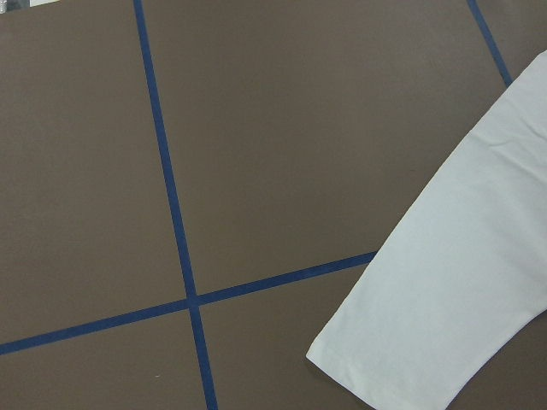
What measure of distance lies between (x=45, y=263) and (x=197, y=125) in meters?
0.22

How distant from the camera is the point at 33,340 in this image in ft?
1.29

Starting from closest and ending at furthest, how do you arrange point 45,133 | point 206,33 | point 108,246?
1. point 108,246
2. point 45,133
3. point 206,33

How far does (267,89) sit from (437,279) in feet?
0.91

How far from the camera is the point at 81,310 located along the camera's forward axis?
399 mm

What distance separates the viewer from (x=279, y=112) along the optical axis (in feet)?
1.48

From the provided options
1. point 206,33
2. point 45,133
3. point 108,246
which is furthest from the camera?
point 206,33

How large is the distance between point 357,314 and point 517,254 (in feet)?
0.58

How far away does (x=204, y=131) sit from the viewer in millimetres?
446

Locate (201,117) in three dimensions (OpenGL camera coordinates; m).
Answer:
(-0.082, 0.102, -0.450)

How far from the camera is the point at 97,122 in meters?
0.45

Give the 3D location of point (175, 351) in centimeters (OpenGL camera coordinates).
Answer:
(-9.6, -14.1, -38.8)

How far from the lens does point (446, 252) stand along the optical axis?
0.41 metres

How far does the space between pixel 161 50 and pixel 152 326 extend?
315 millimetres

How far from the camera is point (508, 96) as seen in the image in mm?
451

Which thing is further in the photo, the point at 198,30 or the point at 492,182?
the point at 198,30

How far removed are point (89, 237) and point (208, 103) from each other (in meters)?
0.20

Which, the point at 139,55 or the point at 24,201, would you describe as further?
the point at 139,55

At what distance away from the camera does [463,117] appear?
447mm

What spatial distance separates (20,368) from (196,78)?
0.35m

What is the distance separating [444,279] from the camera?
0.40m

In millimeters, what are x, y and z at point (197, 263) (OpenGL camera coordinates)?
(-78, -58, -409)

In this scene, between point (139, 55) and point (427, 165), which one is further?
point (139, 55)
